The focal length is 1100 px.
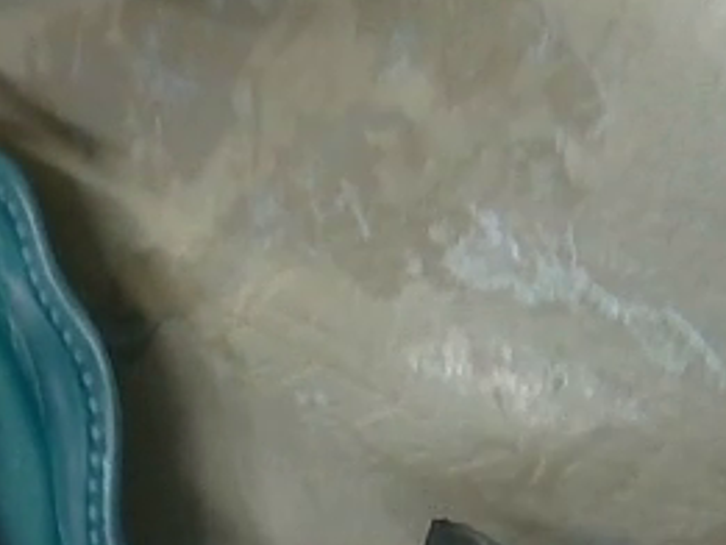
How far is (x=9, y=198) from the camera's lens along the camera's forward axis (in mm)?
198

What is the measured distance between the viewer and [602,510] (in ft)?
0.512

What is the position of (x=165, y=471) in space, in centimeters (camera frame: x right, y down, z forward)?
(-3.8, 3.8, 20.5)

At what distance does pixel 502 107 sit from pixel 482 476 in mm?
54

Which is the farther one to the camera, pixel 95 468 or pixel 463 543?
pixel 95 468

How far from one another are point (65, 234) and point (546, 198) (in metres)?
0.105

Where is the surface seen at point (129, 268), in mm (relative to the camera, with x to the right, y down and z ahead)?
(-45, -1, 211)

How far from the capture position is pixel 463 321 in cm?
17.0

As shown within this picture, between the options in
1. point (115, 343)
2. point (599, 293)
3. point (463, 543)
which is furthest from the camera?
point (115, 343)

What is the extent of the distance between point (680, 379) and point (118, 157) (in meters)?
0.115

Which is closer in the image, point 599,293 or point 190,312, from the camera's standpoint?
point 599,293

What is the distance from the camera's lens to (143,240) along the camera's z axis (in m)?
0.209

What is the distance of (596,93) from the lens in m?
0.159

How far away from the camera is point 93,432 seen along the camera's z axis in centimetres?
18.5

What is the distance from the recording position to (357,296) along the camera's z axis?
0.594 feet

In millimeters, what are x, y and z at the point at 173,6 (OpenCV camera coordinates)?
(-35, -48, 205)

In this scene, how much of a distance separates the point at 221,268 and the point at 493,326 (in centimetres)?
5.5

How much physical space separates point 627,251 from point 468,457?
0.125ft

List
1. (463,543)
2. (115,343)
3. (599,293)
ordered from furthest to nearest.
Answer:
1. (115,343)
2. (599,293)
3. (463,543)

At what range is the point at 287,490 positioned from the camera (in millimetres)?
188

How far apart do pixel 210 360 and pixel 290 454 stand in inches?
0.96

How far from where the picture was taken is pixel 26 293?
19.6cm

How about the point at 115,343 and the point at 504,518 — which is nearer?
the point at 504,518
